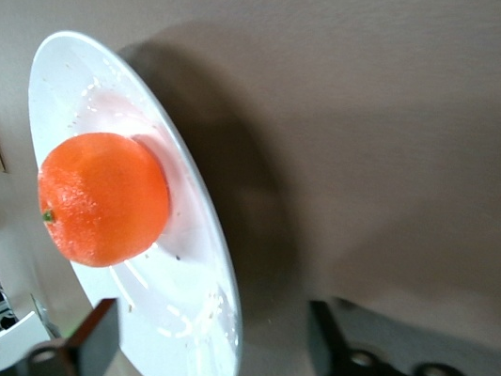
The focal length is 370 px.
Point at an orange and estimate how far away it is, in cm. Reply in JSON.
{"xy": [101, 180], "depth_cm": 17.5}
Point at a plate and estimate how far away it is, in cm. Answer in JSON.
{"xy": [176, 290], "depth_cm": 22.9}
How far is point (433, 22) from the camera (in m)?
0.092
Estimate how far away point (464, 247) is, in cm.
10.2
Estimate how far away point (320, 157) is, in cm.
12.9
